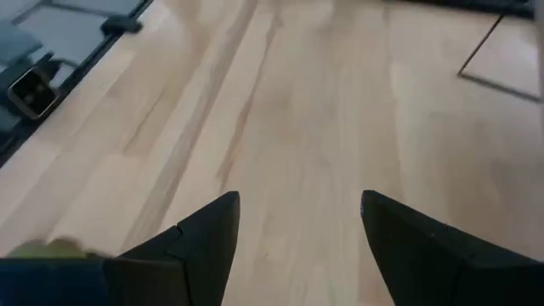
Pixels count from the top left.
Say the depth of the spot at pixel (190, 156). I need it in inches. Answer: 12.2 inches or so.
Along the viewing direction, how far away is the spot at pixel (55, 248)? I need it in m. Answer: Maybe 0.178 meters.
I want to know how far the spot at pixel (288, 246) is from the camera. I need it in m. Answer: 0.258 meters or so.
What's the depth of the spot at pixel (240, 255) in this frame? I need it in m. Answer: Estimated at 0.251 meters.
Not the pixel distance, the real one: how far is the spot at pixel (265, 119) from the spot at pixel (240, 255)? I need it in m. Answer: About 0.167 meters.
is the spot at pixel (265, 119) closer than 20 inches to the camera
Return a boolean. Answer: True
